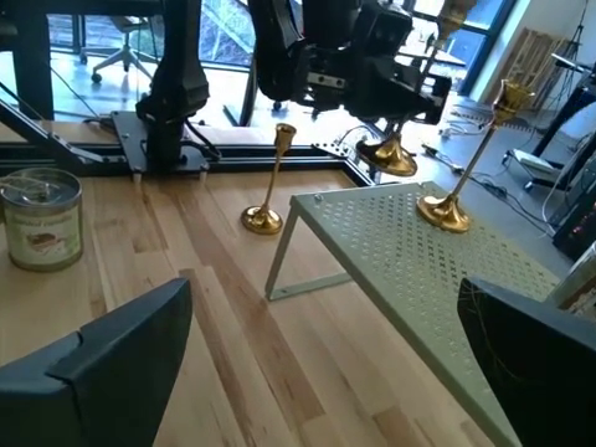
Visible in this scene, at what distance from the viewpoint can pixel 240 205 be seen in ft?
2.145

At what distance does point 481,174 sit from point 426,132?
77.5cm

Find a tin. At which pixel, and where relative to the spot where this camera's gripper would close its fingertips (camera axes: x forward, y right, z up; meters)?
(41, 220), offset (0.301, -0.275, 0.022)

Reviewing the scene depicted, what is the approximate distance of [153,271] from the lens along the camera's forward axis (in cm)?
49.1

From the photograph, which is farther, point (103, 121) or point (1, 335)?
point (103, 121)

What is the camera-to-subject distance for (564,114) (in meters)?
3.545

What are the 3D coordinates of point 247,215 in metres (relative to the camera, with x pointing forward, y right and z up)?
(0.623, -0.078, 0.013)

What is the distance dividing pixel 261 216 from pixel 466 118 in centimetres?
483.2

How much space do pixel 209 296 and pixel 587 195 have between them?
9.669 feet

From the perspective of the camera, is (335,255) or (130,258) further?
(130,258)

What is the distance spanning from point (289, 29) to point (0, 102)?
0.373 metres

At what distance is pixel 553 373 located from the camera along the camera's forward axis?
0.074 m

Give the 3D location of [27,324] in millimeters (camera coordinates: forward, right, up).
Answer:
(391, -266, -100)

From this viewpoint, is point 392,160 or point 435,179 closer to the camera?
point 392,160

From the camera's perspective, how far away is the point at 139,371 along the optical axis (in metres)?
0.076

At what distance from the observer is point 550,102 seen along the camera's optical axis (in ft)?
18.283

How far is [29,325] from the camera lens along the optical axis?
390mm

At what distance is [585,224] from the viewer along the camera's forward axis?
2622mm
